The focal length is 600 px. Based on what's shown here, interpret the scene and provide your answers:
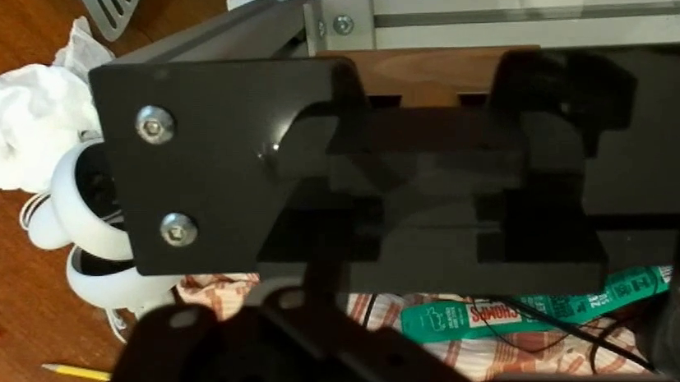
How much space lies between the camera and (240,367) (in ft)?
0.375

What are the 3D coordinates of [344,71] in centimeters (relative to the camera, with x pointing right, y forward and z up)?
(0.2, 19.4, 3.9)

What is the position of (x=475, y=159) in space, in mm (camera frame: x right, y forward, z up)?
(35, 154, 8)

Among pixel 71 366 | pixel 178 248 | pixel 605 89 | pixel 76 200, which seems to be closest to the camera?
pixel 605 89

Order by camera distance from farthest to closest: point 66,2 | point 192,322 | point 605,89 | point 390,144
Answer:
point 66,2 > point 605,89 > point 390,144 > point 192,322

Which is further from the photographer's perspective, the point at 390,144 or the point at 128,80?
the point at 128,80

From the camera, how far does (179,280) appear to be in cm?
48.9

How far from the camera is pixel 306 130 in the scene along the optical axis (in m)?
0.193

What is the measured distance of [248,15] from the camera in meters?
0.329

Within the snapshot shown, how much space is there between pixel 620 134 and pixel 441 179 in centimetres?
7.7

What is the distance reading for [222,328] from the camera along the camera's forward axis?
0.114 metres

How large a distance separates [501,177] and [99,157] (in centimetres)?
39.4

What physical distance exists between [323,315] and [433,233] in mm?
59

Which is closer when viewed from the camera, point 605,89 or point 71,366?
point 605,89

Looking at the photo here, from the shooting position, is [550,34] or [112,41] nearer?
[550,34]

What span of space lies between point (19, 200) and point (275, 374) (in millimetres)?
495

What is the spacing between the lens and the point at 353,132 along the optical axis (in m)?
0.174

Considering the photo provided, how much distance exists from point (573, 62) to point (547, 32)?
22.8cm

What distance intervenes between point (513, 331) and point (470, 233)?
0.371 meters

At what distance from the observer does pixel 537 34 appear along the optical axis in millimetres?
394

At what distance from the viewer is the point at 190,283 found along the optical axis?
54.3cm

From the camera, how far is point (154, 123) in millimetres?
210

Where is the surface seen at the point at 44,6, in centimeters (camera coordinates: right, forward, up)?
(-21.9, 47.0, 13.8)
